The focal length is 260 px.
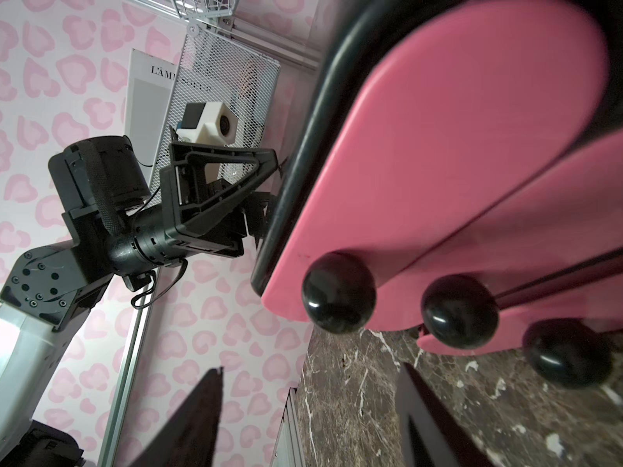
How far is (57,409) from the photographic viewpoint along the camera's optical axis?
1.869 ft

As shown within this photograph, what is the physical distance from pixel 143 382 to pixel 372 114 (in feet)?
2.553

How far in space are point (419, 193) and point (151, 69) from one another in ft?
1.751

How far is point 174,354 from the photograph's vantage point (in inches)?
24.24

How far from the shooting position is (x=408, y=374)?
87 millimetres

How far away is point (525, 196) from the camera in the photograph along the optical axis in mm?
77

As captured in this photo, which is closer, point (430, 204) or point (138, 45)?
point (430, 204)

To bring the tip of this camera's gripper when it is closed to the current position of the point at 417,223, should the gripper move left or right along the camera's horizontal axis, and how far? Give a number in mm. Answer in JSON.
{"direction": "right", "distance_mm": 38}

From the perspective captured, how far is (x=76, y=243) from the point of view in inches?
8.96

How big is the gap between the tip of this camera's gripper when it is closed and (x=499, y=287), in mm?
98

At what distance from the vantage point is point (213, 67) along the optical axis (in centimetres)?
47.7

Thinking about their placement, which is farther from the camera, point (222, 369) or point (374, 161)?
point (222, 369)

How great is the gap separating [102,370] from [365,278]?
30.09 inches

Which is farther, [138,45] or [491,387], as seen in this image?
[138,45]

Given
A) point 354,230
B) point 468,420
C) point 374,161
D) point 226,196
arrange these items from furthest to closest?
point 468,420
point 226,196
point 354,230
point 374,161

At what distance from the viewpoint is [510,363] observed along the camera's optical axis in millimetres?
193

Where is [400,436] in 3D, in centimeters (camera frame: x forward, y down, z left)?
(27.4, 19.3, -9.0)

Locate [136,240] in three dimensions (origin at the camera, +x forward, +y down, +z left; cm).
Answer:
(23.3, 0.6, 16.4)

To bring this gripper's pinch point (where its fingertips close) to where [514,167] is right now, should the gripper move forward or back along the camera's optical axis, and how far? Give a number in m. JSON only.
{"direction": "back", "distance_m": 0.026}

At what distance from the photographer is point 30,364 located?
0.747 ft

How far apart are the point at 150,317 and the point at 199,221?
55.3 cm

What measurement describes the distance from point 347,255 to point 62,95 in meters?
0.749

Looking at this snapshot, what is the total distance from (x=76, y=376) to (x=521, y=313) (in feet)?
2.740

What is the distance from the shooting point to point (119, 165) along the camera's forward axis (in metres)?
0.235

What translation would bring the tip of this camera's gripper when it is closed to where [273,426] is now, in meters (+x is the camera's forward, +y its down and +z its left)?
(0.585, 0.420, 0.101)

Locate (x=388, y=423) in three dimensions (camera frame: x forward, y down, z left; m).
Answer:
(0.296, 0.196, -0.083)

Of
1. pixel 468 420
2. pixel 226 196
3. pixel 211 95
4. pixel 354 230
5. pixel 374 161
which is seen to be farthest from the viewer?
pixel 211 95
